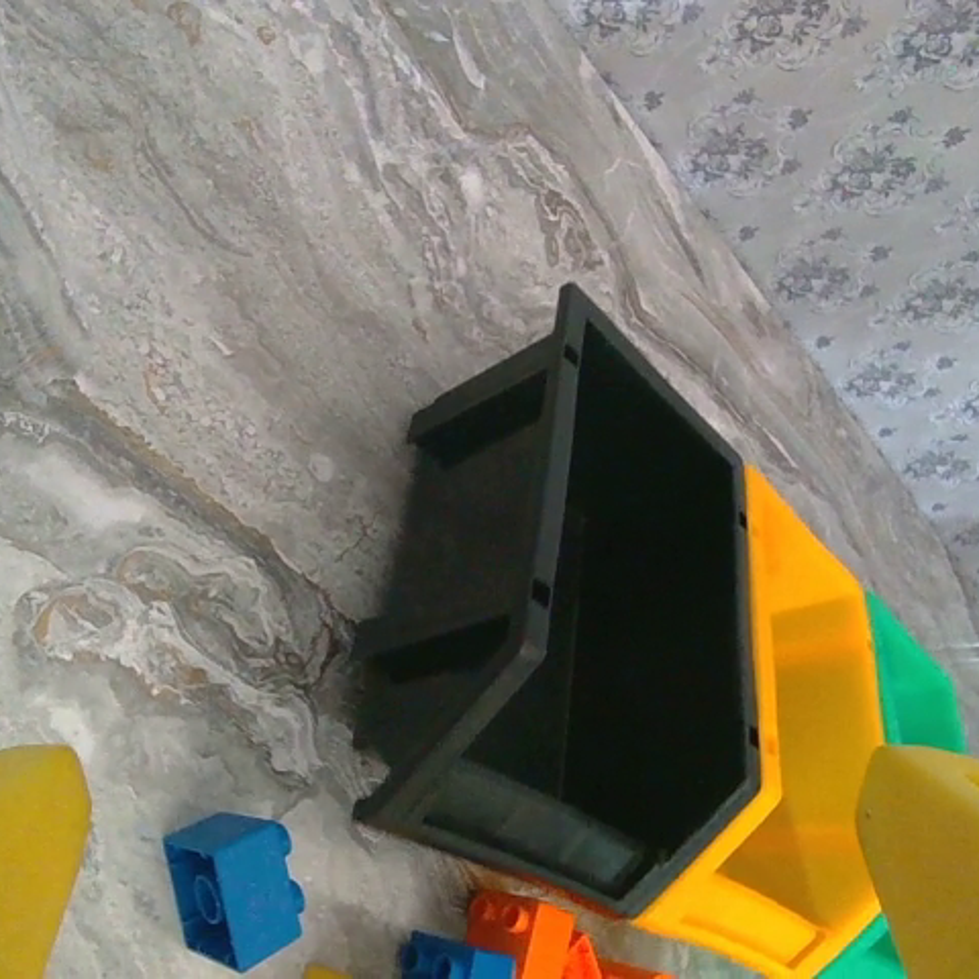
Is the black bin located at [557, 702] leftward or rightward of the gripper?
right
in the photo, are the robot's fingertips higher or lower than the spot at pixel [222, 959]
higher
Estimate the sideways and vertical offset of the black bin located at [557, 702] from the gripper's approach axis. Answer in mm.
35 mm right, then 138 mm down
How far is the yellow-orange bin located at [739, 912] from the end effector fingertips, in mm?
255 mm
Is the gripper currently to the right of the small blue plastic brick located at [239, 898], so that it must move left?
yes
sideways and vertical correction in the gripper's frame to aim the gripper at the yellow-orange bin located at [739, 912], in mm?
100 mm right, then 195 mm down
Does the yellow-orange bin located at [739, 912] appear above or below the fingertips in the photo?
below
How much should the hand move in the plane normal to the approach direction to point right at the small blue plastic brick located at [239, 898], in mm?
58 mm left, then 109 mm down
